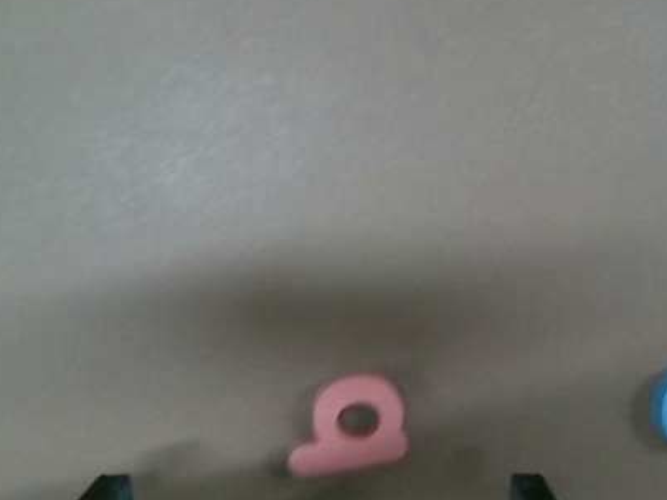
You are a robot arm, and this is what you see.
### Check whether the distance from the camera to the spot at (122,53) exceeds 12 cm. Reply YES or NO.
YES

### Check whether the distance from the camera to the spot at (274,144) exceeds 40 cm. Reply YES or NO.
NO

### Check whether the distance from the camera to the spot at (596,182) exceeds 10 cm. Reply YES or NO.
YES

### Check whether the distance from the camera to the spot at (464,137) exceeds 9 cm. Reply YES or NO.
YES

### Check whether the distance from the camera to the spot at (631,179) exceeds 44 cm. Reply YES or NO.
NO

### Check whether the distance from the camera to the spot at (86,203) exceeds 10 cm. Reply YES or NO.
YES

